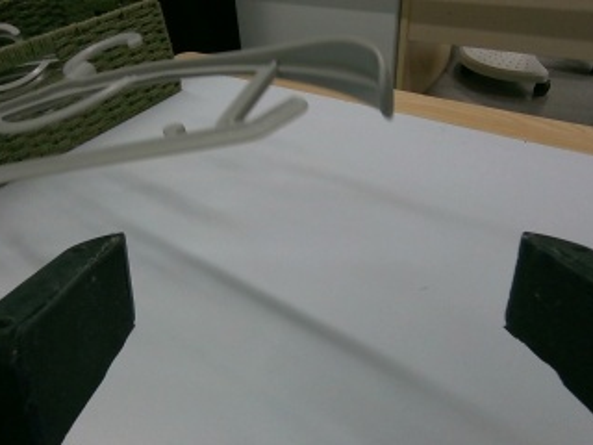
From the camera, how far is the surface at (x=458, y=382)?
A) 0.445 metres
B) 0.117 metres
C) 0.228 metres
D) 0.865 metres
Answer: C) 0.228 metres
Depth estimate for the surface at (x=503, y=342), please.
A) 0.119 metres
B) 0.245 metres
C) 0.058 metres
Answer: B) 0.245 metres
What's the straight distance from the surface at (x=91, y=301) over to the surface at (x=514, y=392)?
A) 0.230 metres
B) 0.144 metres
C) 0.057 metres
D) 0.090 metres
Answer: A) 0.230 metres
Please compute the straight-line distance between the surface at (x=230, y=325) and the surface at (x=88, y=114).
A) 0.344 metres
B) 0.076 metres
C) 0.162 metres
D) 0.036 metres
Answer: A) 0.344 metres
